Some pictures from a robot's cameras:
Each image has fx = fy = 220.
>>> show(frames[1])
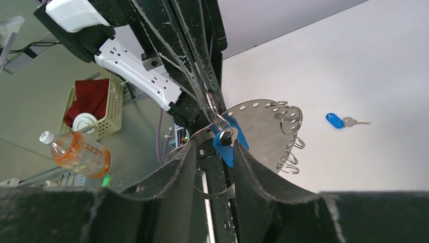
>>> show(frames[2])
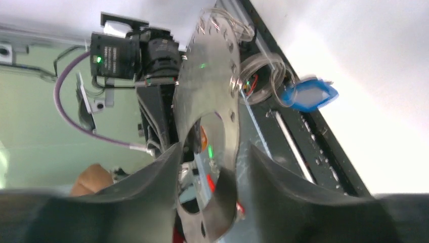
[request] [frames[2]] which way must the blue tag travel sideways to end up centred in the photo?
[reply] left
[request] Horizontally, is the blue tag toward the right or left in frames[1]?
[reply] right
